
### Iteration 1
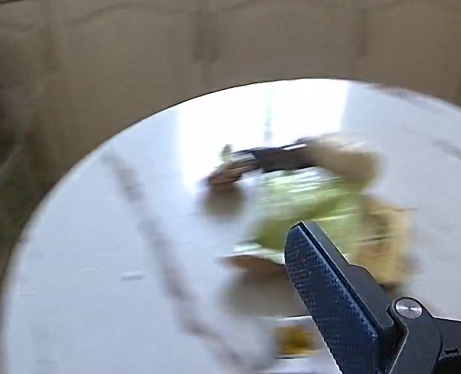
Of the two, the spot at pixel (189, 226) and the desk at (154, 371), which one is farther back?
Looking at the spot at pixel (189, 226) and the desk at (154, 371), the one further back is the spot at pixel (189, 226).

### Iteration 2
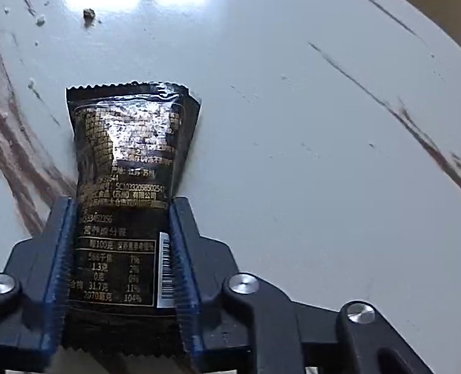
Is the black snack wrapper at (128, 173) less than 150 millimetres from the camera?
Yes.
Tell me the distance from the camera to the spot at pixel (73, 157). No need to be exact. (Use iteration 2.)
The estimated depth of the spot at pixel (73, 157) from the camera is 134 millimetres.
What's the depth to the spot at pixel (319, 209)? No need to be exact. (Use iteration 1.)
The camera sees the spot at pixel (319, 209) at a depth of 299 millimetres.
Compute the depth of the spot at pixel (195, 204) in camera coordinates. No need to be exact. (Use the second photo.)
The depth at the spot at pixel (195, 204) is 140 millimetres.
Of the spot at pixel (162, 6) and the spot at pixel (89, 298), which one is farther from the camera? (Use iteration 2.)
Of the two, the spot at pixel (89, 298) and the spot at pixel (162, 6), the farther is the spot at pixel (162, 6).
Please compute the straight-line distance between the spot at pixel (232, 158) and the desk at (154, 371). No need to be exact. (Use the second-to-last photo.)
The distance separating the spot at pixel (232, 158) and the desk at (154, 371) is roughly 192 millimetres.
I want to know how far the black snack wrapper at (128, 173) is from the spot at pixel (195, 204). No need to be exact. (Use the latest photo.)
The real-world distance between the black snack wrapper at (128, 173) and the spot at pixel (195, 204) is approximately 31 millimetres.
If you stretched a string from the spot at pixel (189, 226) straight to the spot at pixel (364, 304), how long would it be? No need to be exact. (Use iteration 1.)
Going straight from the spot at pixel (189, 226) to the spot at pixel (364, 304) covers 246 millimetres.
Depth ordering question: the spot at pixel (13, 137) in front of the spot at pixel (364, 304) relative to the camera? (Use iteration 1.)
No.
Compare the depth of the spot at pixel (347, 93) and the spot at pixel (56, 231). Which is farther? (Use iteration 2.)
Comparing how far the spot at pixel (347, 93) and the spot at pixel (56, 231) are from the camera, the farther is the spot at pixel (347, 93).
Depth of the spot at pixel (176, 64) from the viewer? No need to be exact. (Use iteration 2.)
The camera sees the spot at pixel (176, 64) at a depth of 163 millimetres.
